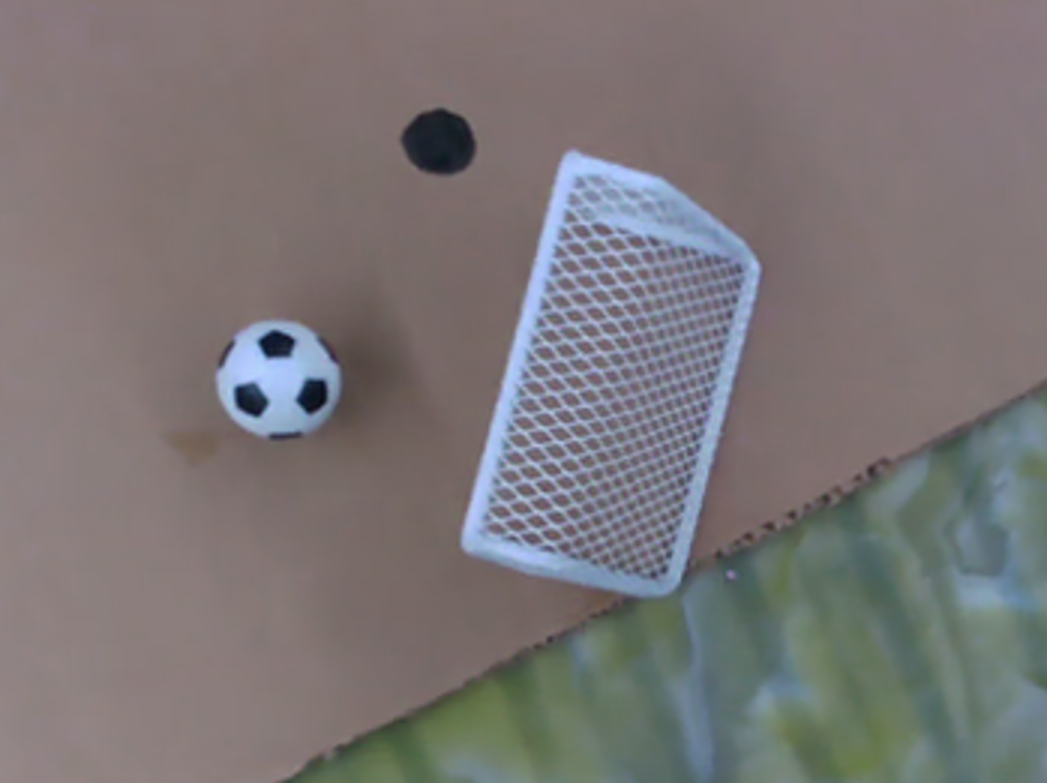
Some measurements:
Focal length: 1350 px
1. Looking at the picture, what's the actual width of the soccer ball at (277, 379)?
About 3.5 centimetres.
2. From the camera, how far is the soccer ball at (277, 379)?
About 39.5 centimetres.
